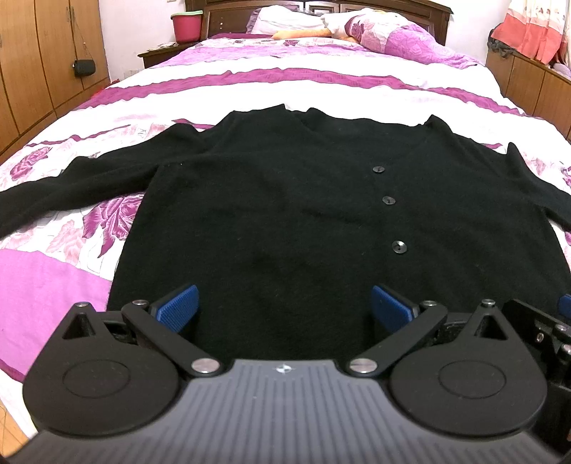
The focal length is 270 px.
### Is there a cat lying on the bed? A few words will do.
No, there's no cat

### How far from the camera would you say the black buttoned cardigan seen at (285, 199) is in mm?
about 227 mm

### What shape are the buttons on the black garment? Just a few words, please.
Round, like small discs

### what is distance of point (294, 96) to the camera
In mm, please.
about 414 mm

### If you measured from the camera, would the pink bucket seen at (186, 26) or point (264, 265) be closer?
point (264, 265)

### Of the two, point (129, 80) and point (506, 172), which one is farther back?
point (129, 80)

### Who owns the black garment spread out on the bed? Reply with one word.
Unknown

